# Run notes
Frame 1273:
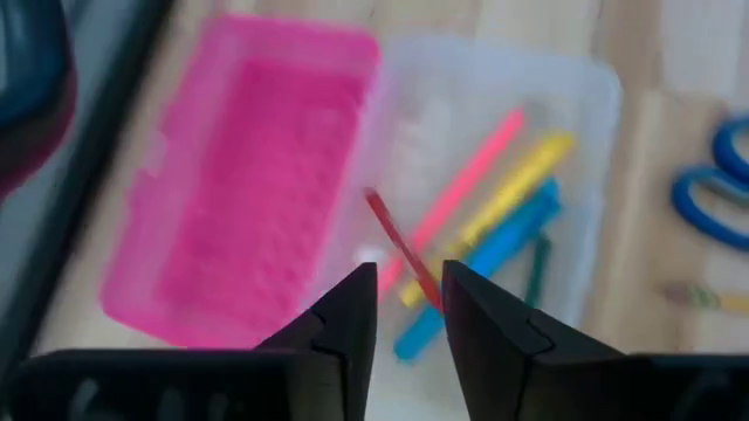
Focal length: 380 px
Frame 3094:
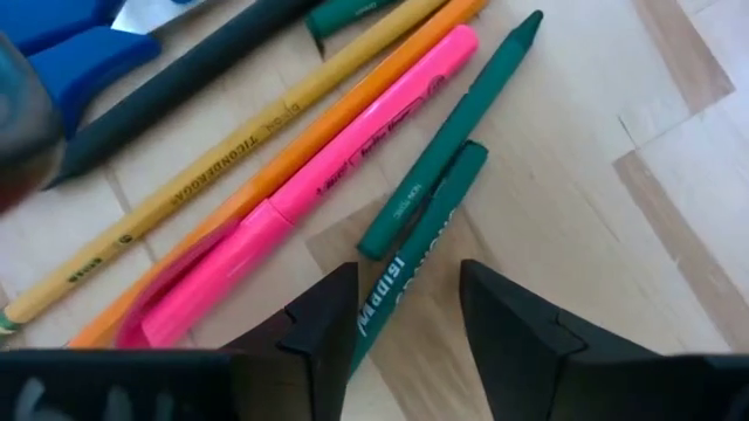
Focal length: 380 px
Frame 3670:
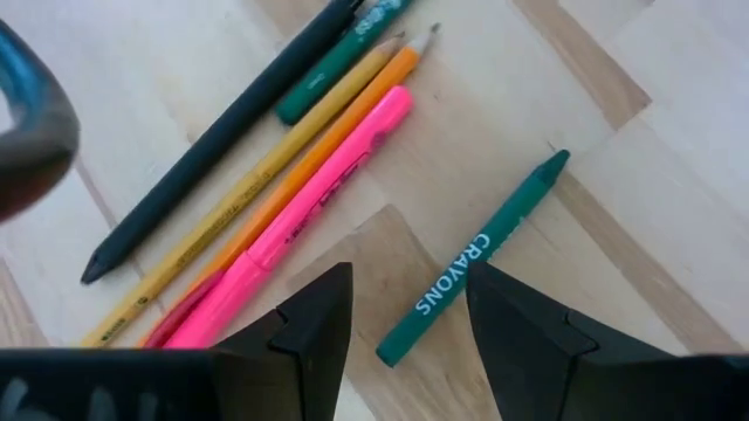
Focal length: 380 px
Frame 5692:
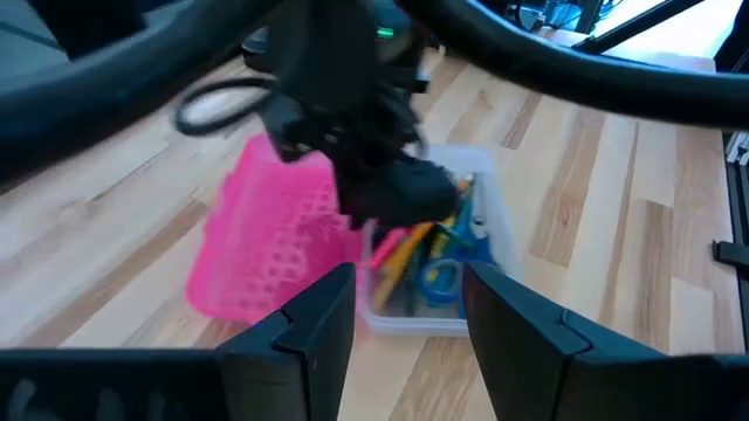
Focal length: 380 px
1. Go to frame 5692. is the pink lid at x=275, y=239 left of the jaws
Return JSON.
{"answer": true}
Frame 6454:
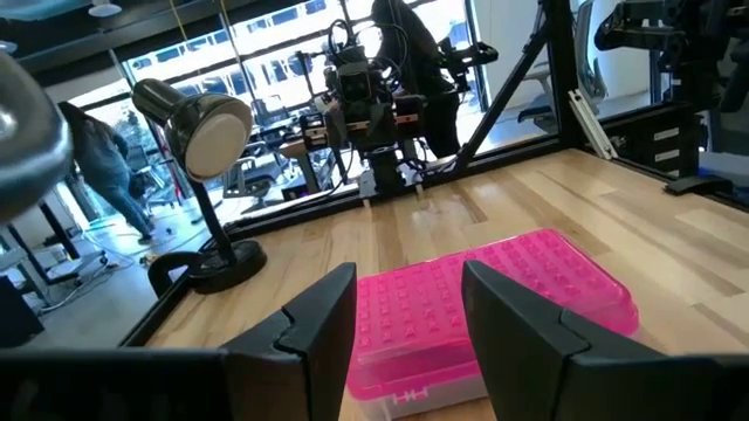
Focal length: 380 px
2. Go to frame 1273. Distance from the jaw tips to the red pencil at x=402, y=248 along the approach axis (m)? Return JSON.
{"answer_m": 0.108}
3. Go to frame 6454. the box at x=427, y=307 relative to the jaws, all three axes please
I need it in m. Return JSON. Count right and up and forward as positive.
{"right_m": 0.029, "up_m": -0.115, "forward_m": 0.160}
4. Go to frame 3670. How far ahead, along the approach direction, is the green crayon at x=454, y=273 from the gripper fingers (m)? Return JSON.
{"answer_m": 0.008}
